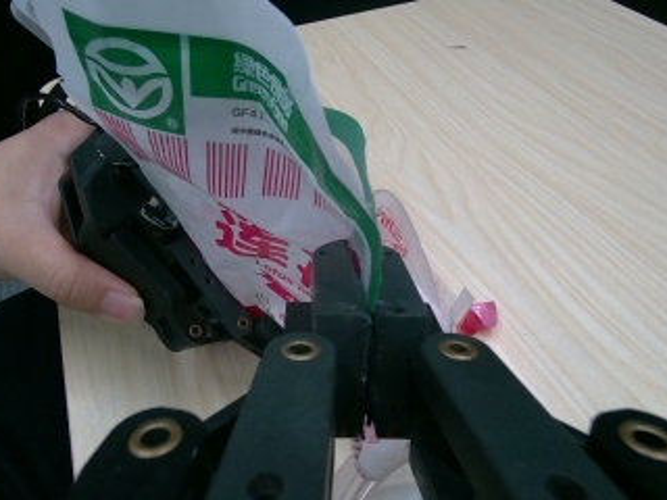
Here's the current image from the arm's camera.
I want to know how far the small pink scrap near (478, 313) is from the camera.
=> 9.4 inches
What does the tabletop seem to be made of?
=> It seems to be pale wood or a wood-look laminate.
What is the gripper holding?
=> It is pinching the edge of a white bag with green and red printing.
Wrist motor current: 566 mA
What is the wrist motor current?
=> 566 mA
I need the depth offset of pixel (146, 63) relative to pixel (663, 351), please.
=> -6.1 inches
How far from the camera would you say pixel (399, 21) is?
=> 18.7 inches
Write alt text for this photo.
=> Black gripper jaws pinch a white and green printed bag above a pale wood-grain table, with a hand at the left.
